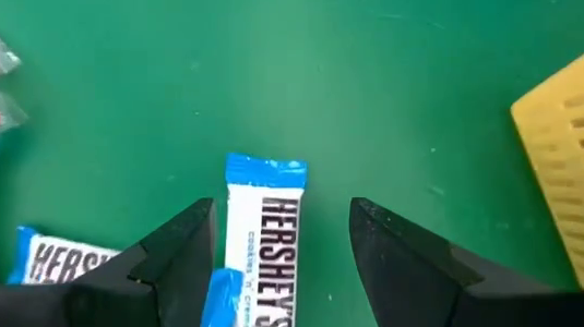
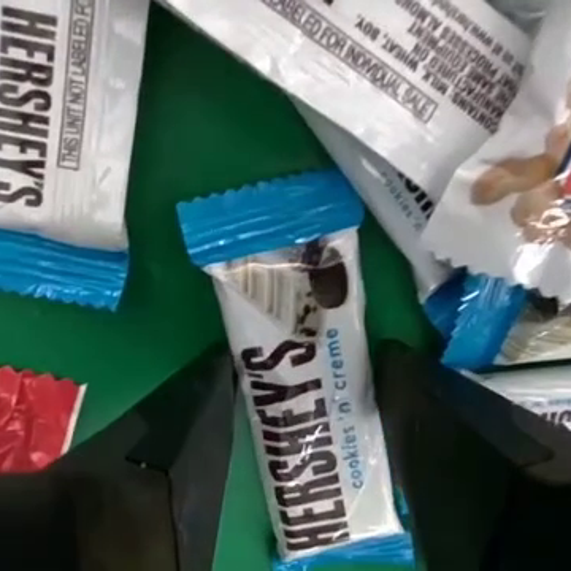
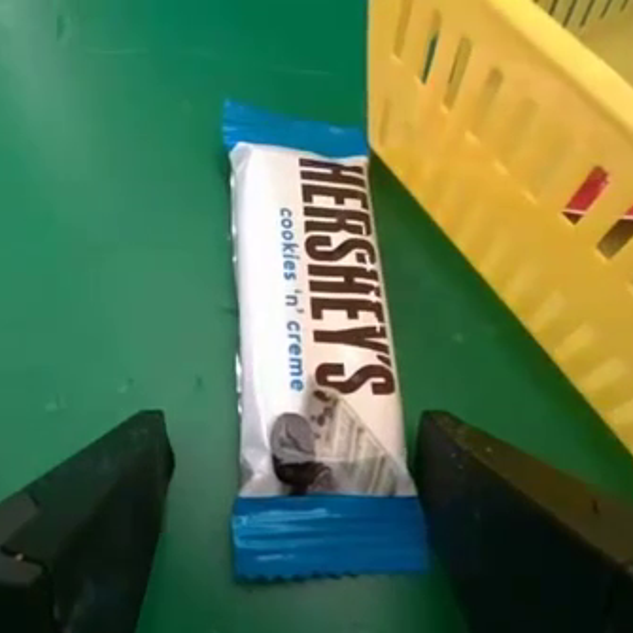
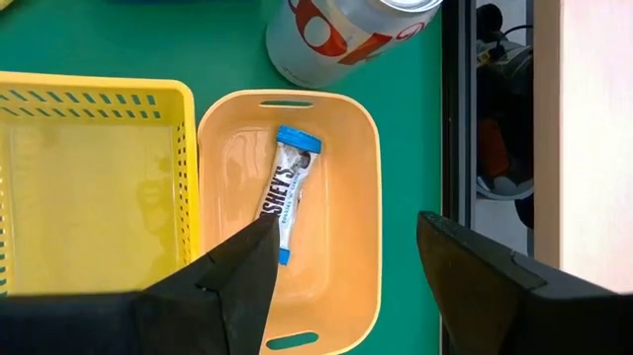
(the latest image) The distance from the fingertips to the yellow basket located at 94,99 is 14.5 centimetres.
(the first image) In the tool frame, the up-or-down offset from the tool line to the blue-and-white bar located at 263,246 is 2.6 centimetres down.
